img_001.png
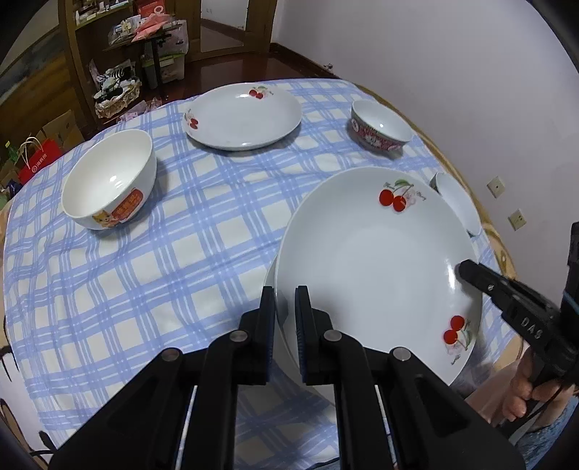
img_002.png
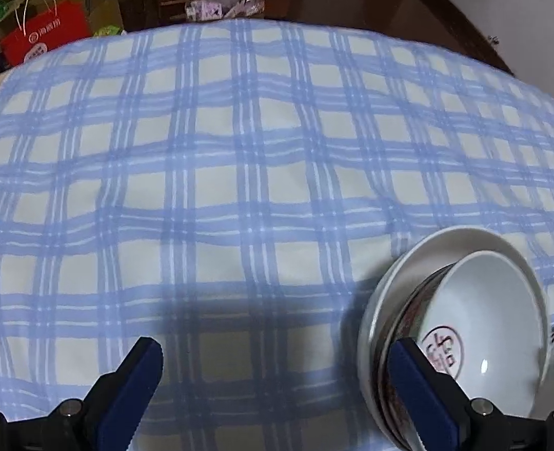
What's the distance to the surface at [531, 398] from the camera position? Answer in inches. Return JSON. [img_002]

{"estimate_in": 4.9}

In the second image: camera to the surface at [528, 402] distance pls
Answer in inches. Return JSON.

{"estimate_in": 4.9}

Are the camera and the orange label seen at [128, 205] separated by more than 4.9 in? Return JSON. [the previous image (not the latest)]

{"estimate": true}

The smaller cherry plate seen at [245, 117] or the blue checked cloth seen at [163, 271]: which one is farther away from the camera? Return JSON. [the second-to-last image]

{"estimate": "smaller cherry plate"}

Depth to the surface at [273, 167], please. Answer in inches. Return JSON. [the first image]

{"estimate_in": 10.9}

